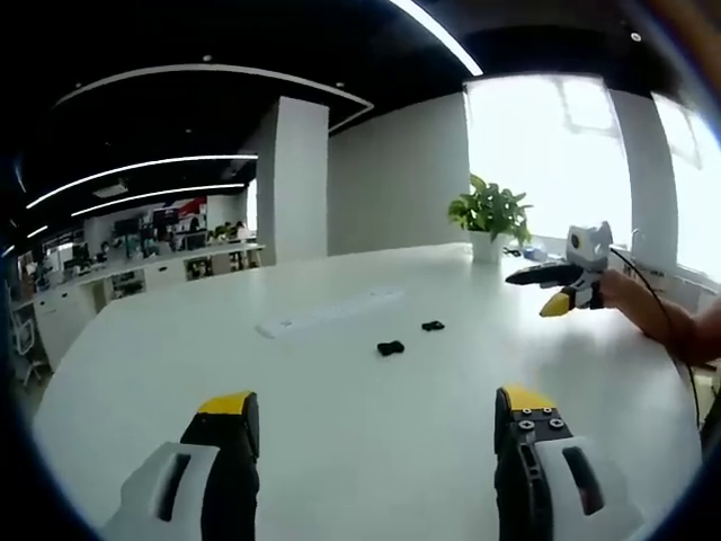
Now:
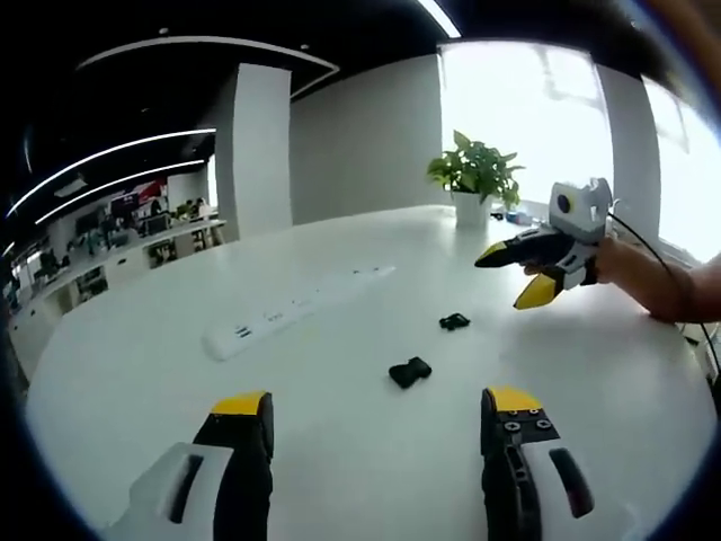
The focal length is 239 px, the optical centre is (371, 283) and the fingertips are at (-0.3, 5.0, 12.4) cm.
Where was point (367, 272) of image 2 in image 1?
[383, 294]
